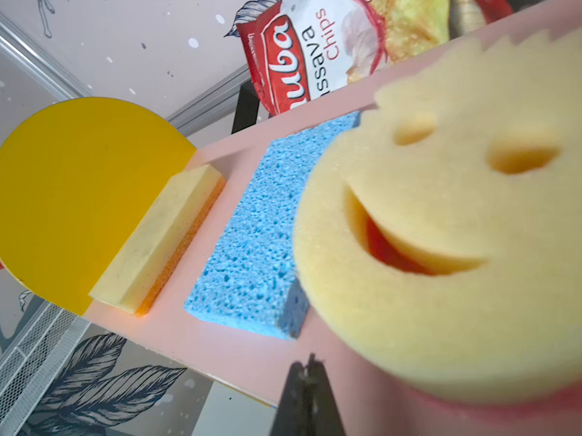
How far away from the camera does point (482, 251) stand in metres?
0.076

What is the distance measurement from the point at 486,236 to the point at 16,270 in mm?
341

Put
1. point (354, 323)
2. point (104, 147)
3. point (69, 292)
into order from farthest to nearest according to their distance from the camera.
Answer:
point (104, 147) > point (69, 292) > point (354, 323)

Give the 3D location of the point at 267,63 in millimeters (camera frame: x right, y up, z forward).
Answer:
(-25, 155, 337)

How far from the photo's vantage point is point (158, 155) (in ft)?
1.185

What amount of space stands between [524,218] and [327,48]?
0.265m

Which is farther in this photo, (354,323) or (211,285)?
(211,285)

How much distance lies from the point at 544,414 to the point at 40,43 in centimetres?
81.6

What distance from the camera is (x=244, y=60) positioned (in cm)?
48.0

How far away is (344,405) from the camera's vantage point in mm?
109

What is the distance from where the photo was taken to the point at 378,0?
9.59 inches

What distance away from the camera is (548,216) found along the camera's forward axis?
0.071m

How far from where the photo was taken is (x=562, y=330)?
63 millimetres

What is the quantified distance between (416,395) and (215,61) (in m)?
0.514

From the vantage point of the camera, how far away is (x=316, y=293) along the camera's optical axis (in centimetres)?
9.8

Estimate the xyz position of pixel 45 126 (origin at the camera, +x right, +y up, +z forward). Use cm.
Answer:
(-21.8, 7.7, 29.4)

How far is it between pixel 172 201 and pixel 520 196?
24.5cm

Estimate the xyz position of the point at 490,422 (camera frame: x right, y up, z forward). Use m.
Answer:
(0.051, -0.048, 0.083)

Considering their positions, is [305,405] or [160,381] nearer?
[305,405]

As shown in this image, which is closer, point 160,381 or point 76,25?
point 76,25

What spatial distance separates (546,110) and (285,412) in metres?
0.099

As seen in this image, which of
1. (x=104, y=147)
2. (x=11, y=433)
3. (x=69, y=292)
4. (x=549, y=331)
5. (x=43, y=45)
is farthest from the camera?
(x=43, y=45)

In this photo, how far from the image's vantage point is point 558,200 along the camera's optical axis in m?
0.071
